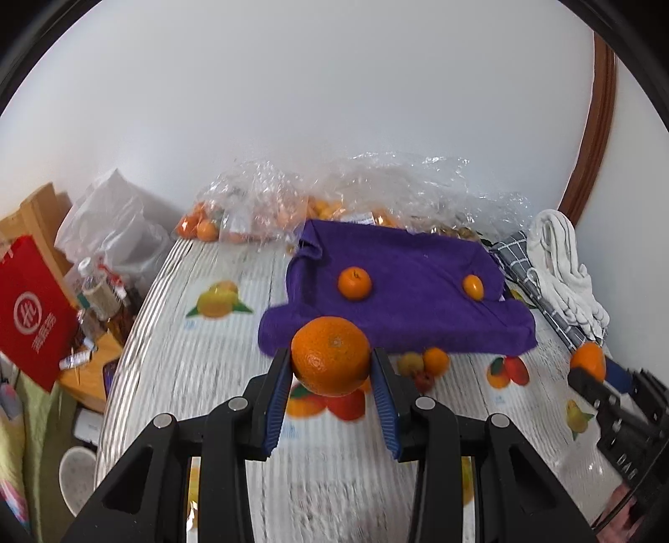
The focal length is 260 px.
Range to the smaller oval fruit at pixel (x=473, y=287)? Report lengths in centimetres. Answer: about 34.7 centimetres
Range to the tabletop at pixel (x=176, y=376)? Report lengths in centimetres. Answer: about 22.7 centimetres
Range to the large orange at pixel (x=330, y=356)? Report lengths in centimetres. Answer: about 10.9 centimetres
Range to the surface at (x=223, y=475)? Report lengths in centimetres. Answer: about 4.8 centimetres
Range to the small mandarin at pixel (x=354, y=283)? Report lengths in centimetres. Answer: about 31.0 centimetres
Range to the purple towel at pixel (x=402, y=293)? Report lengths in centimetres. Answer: about 34.9 centimetres
